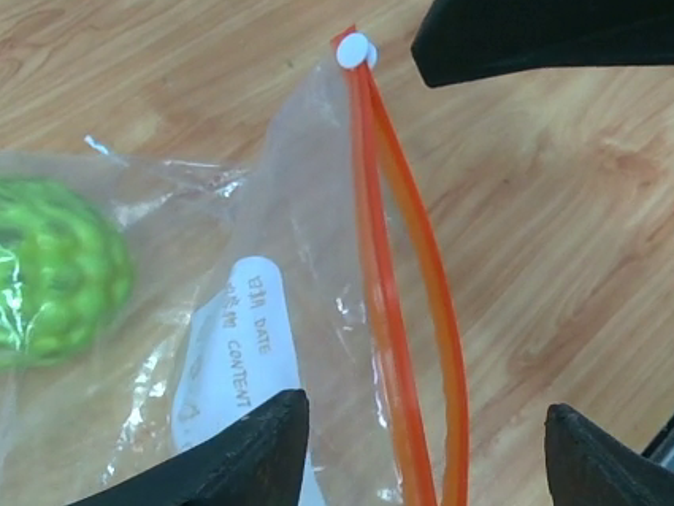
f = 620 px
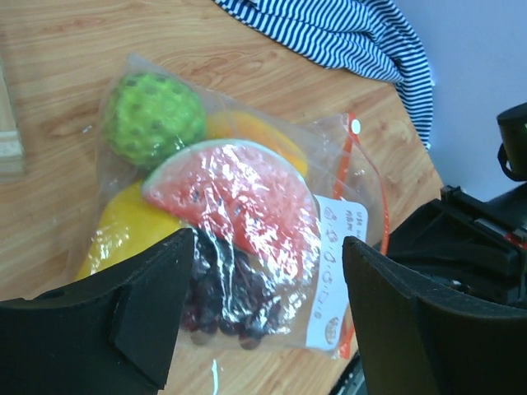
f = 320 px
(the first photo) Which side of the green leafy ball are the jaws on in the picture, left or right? Right
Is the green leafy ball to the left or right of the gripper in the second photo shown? Left
